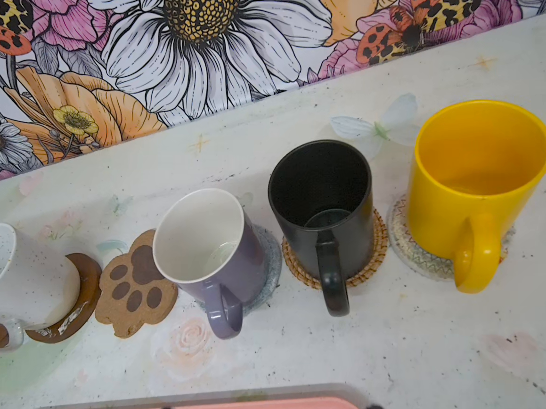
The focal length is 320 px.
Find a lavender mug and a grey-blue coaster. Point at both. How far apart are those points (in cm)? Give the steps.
Lavender mug: pixel (191, 229), depth ≈ 31.3 cm
Grey-blue coaster: pixel (257, 300), depth ≈ 32.4 cm
Offset across the image ≈ 9.3 cm
Depth offset = 32.4 − 31.3 = 1.1 cm
Straight-line distance = √(offset across the image² + depth offset²) = √(9.3² + 1.1²) = 9.4 cm
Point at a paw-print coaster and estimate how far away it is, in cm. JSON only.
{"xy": [138, 296], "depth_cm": 37.0}
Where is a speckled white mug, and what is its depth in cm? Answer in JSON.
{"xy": [10, 282], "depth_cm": 30.8}
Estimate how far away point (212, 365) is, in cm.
31.3
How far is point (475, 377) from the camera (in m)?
0.245
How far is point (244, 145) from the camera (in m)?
0.441
